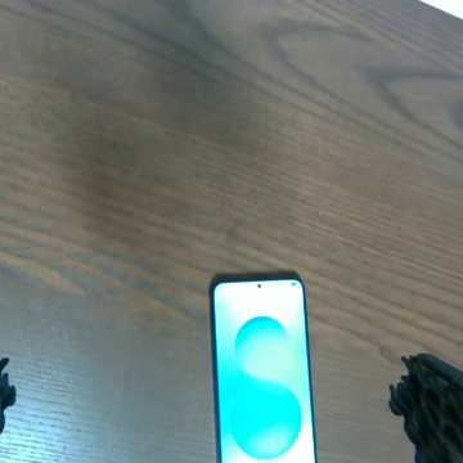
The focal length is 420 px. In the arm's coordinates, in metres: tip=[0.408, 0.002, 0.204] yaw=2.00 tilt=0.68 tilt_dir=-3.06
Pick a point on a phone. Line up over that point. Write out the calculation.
Phone: pixel (263, 381)
Where the gripper would land: (117, 330)
Gap right in the picture ~ 0.106 m
Gap up in the picture ~ -0.038 m
Picture right, in the arm's axes = (cos(yaw), sin(yaw)) = (cos(2.00), sin(2.00)) = (-0.416, 0.909)
Picture up, in the arm's axes = (-sin(yaw), cos(yaw)) = (-0.909, -0.416)
Move = gap right * picture right + gap up * picture up = 0.106 * (-0.416, 0.909) + (-0.038) * (-0.909, -0.416) = (-0.010, 0.112) m
New position = tip + move = (0.408, 0.002) + (-0.010, 0.112) = (0.398, 0.114) m
Length of the move = sqrt((-0.010)**2 + 0.112**2) = 0.112 m
Lined up to begin with (within 0.02 m)? 0.112 >= 0.02, so no
